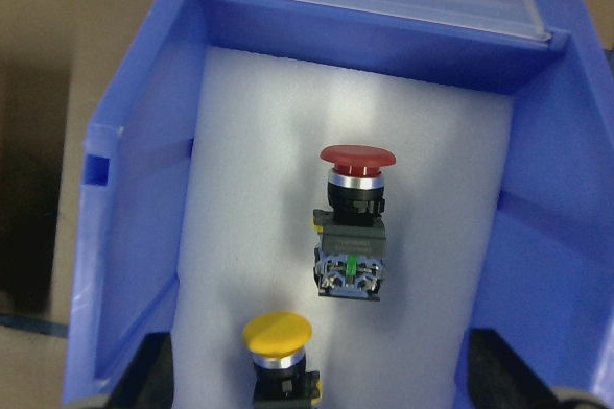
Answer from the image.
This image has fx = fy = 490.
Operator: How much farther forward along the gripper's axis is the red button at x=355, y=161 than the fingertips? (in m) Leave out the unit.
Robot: 0.086
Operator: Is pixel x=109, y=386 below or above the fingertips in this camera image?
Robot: below
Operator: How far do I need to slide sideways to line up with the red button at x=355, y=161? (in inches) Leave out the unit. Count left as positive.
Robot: -1.0
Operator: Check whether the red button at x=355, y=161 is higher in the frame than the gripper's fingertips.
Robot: yes
